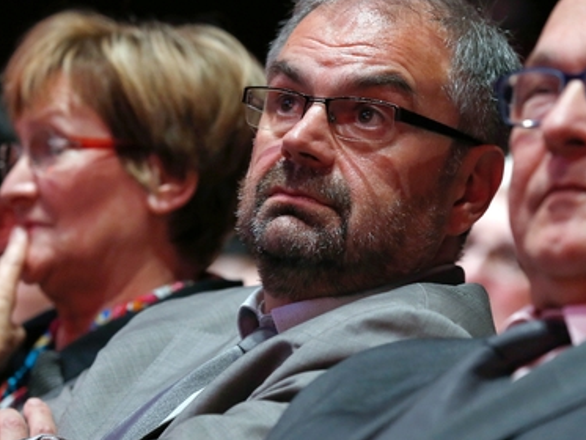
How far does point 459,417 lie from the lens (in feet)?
8.14

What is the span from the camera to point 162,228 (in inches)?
198

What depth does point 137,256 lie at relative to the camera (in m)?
4.95

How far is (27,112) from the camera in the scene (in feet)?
16.6

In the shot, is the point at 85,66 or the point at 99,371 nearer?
the point at 99,371

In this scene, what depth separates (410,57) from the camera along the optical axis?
3.64m

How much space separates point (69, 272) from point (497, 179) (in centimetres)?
137

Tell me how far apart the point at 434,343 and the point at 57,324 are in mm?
2418

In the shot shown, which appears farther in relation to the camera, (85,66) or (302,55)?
(85,66)

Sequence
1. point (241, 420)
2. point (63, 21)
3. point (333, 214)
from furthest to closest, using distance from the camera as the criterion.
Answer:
point (63, 21) > point (333, 214) > point (241, 420)

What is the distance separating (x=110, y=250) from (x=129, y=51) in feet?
1.48

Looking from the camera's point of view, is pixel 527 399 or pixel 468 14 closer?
pixel 527 399

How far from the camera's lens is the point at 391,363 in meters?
2.86

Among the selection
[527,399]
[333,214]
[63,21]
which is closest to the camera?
[527,399]

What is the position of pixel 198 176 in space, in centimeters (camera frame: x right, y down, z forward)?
(-21, -9, 506)

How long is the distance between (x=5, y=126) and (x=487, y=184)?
2.52 meters

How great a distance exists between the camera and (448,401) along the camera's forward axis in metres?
2.54

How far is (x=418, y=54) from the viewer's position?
12.0ft

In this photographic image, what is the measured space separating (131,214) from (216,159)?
0.26 metres

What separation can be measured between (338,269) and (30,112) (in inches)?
66.5

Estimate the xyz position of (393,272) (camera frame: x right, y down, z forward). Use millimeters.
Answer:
(156, 82, 3579)

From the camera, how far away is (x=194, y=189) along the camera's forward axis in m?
5.04

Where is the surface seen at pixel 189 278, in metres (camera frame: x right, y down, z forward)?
(-0.23, 0.13, 5.11)
